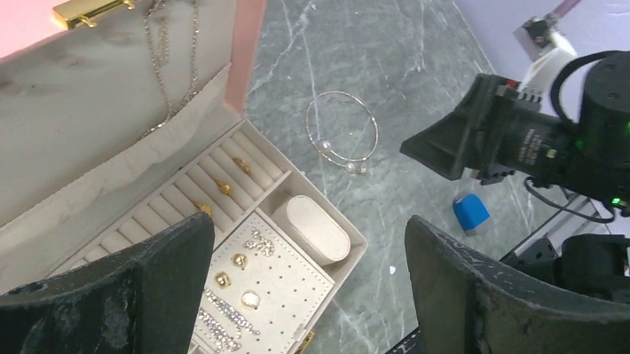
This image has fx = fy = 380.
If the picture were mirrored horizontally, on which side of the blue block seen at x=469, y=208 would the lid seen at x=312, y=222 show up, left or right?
right
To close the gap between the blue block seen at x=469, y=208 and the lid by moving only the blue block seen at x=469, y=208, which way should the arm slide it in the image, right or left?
left
